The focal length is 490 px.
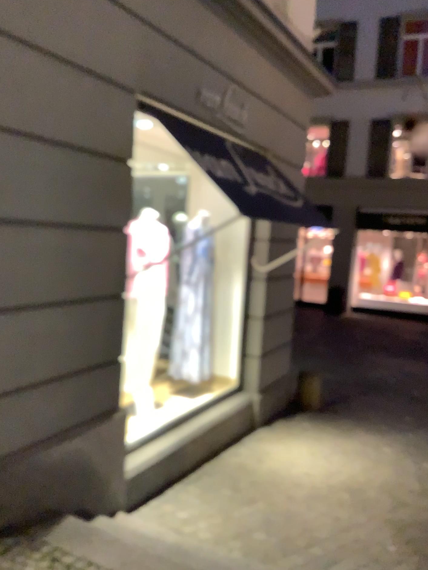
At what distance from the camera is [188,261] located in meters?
4.65

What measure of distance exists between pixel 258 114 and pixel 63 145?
100 inches

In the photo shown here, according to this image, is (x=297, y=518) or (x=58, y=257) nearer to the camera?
(x=58, y=257)

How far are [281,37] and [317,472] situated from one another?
380 centimetres

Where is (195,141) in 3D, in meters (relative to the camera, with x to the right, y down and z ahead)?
(-0.13, -0.99, 3.41)

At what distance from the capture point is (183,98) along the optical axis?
3.39 meters

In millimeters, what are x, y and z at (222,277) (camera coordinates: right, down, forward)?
(85, -74, 4922)

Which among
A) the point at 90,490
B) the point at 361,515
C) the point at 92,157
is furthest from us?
the point at 361,515

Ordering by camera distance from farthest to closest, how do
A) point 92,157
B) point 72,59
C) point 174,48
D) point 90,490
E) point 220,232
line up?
point 220,232 → point 174,48 → point 90,490 → point 92,157 → point 72,59

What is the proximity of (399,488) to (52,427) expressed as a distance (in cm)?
291

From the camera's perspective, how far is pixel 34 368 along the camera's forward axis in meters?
2.47

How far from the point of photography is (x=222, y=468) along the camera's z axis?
163 inches

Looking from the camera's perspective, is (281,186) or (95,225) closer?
(95,225)

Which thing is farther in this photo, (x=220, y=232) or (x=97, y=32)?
(x=220, y=232)

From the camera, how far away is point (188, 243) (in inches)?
183

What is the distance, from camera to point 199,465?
164 inches

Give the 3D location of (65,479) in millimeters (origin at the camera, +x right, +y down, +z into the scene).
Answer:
(-814, 1069, 2719)

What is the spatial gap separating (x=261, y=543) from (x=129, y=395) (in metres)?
1.39

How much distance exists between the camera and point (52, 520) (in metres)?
2.54

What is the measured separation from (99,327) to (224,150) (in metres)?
1.68

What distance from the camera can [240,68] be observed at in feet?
13.5

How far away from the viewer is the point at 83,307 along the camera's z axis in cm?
277

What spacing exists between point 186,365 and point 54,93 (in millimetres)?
2994
